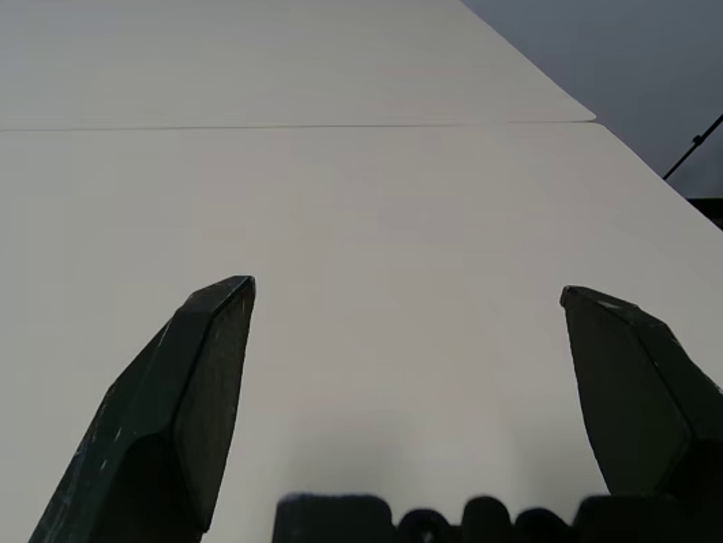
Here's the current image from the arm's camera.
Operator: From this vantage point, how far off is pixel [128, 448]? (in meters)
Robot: Close to 0.065 meters.
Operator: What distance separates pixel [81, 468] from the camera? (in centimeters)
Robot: It's roughly 6.3 centimeters from the lens.
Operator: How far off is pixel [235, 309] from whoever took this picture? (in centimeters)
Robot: Around 10.1 centimeters.
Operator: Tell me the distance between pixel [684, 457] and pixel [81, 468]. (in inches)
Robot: It comes to 3.1 inches.
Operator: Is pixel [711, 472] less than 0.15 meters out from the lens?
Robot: yes
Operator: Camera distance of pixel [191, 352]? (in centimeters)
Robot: 8.1 centimeters from the camera.
